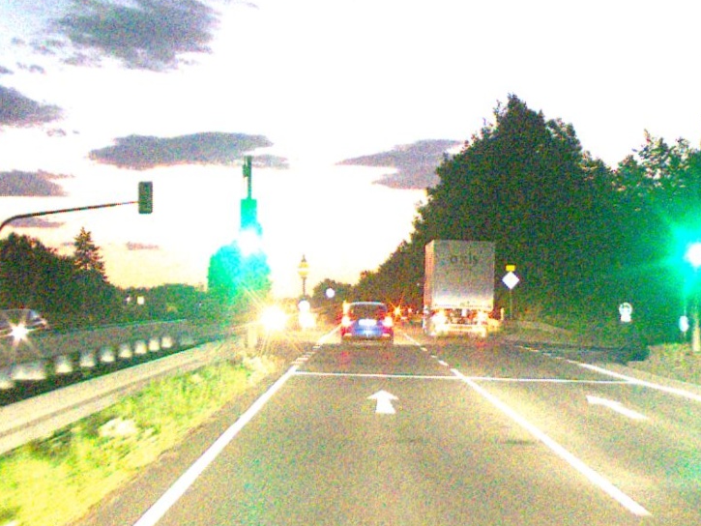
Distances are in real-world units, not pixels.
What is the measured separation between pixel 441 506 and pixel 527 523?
3.21ft

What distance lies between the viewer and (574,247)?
73.0 meters

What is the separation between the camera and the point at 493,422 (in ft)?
64.2

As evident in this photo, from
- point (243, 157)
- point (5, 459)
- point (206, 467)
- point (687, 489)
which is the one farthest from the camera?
point (243, 157)

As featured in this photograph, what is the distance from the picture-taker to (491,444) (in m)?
16.7

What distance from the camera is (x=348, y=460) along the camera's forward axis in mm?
14800

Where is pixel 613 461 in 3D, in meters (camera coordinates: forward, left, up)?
(15.15, -2.57, -1.85)

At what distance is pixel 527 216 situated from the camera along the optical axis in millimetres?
74852

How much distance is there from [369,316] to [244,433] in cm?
3152

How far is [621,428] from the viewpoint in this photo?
1908 cm

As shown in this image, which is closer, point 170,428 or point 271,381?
point 170,428

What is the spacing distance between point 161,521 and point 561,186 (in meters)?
65.2

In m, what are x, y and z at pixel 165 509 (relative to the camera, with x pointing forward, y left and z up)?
(11.27, 1.33, -1.69)

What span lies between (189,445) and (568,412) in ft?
24.6

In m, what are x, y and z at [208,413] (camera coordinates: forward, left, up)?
(19.05, 1.74, -1.74)

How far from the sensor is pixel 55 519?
10006 mm

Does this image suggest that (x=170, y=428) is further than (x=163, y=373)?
No

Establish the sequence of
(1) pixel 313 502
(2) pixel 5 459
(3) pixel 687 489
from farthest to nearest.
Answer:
(3) pixel 687 489
(1) pixel 313 502
(2) pixel 5 459

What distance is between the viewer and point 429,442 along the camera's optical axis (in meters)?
16.8

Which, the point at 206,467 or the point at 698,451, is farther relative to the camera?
the point at 698,451

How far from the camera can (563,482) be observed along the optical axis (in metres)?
13.2

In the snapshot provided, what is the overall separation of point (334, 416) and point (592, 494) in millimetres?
7949

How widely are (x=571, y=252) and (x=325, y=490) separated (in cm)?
6063
